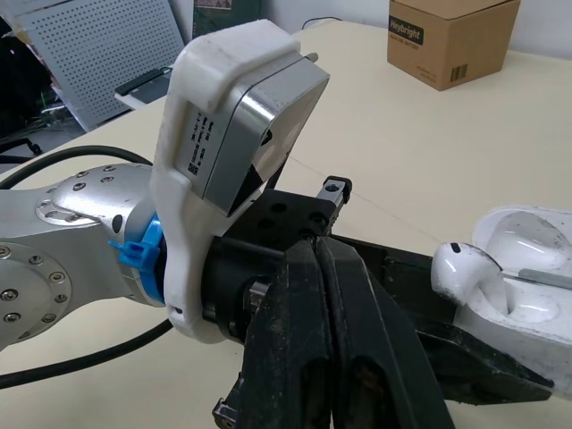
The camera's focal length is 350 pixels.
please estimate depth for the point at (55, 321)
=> ~16.9cm
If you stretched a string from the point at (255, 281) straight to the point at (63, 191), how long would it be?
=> ~11.4cm
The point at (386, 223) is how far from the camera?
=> ~34.9cm
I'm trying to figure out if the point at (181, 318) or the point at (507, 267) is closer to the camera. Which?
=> The point at (507, 267)
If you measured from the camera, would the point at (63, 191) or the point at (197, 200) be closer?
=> The point at (197, 200)
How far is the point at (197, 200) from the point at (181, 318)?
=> ~4.7cm
